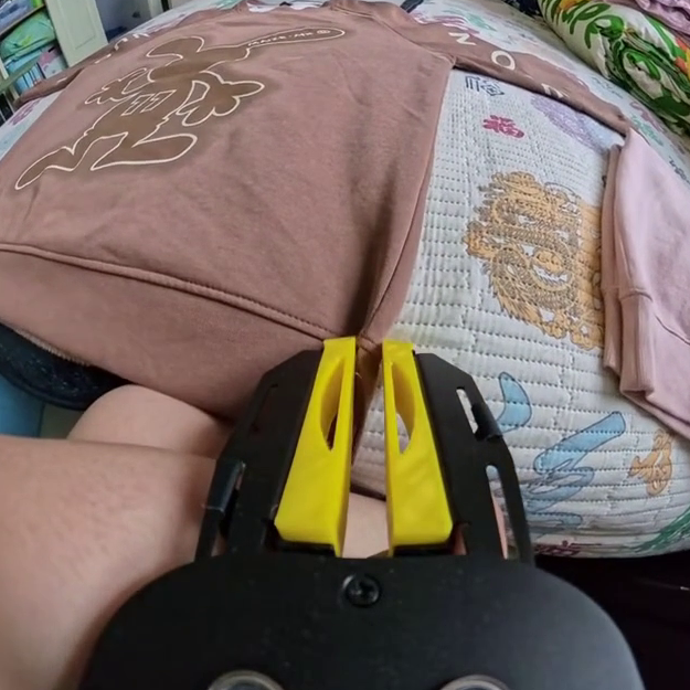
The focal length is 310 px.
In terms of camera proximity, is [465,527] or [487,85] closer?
[465,527]

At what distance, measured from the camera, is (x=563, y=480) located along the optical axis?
0.171 meters

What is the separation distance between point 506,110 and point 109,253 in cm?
45.1

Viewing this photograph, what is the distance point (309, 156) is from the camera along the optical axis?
220mm

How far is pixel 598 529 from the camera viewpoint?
0.584 ft

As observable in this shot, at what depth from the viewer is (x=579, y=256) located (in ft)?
0.709

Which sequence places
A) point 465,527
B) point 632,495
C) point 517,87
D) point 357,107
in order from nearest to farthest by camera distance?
point 465,527 < point 632,495 < point 357,107 < point 517,87

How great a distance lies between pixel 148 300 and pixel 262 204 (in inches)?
3.90

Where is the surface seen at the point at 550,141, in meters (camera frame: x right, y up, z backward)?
(0.240, 0.247, -0.277)

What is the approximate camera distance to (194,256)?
0.186 m

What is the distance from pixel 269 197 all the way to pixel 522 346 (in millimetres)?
200

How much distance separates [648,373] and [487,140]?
0.270 metres

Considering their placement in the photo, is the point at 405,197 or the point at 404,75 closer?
the point at 405,197

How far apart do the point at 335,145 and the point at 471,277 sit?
0.155 meters

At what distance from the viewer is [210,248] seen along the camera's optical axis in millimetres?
188

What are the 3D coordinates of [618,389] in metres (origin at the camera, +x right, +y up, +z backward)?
(0.204, -0.032, -0.176)

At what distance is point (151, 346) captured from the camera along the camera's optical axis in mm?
181

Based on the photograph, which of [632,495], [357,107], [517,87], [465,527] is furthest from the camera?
[517,87]

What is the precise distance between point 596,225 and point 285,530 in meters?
0.352

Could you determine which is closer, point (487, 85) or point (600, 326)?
point (600, 326)

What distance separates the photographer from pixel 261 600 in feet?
0.139

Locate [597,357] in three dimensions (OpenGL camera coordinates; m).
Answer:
(0.187, -0.008, -0.185)

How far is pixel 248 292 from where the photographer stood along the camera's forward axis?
18.2cm
